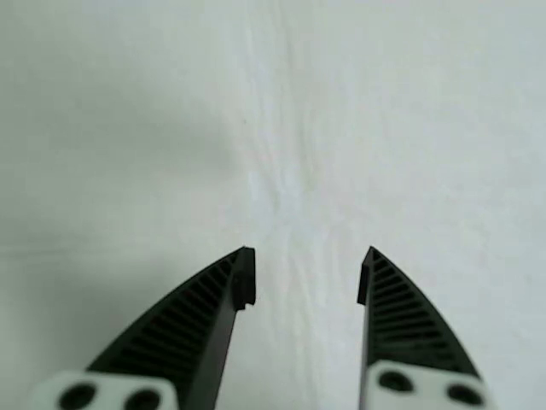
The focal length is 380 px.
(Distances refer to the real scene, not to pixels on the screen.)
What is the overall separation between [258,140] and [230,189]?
27 millimetres

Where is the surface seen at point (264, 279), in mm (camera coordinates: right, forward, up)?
(-5, 203, -39)

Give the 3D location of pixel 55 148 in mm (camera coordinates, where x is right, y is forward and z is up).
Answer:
(-105, 186, 27)

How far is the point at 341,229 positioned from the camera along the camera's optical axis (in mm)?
193

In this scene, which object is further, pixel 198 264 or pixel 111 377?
pixel 198 264

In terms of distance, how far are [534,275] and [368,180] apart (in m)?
0.10

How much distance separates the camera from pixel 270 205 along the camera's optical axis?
0.19 meters

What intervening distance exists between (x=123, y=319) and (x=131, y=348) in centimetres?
14.3

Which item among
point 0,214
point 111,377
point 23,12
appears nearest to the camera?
point 111,377

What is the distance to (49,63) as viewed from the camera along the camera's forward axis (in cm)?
17.4

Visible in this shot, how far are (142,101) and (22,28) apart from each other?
0.195 ft

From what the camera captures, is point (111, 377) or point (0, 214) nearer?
point (111, 377)

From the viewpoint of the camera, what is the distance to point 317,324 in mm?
210

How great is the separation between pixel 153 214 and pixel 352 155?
10.2 cm

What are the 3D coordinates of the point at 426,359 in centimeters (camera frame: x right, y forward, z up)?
(3.2, 8.1, -3.2)

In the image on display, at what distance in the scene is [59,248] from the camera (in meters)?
0.20

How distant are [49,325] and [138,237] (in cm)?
7.9

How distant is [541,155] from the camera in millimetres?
177

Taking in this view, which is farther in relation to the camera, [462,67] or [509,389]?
[509,389]

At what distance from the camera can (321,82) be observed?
0.565 ft

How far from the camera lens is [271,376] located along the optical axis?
0.22 metres

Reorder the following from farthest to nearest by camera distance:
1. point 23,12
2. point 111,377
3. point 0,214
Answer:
point 0,214
point 23,12
point 111,377

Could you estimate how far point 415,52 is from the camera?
0.548ft
